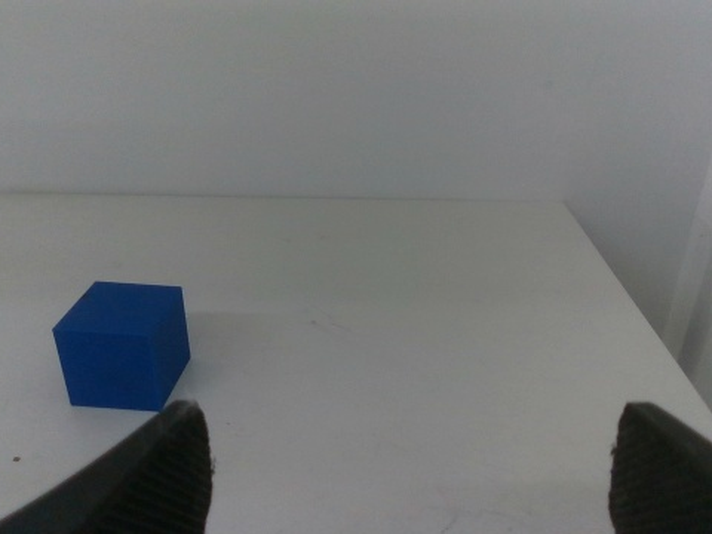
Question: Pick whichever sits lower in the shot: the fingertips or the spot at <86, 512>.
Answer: the spot at <86, 512>

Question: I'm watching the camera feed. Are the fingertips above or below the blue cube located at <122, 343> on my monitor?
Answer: below

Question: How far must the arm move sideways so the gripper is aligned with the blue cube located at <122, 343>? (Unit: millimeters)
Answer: 140 mm left

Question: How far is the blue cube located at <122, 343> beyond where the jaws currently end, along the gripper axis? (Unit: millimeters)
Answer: 213 mm

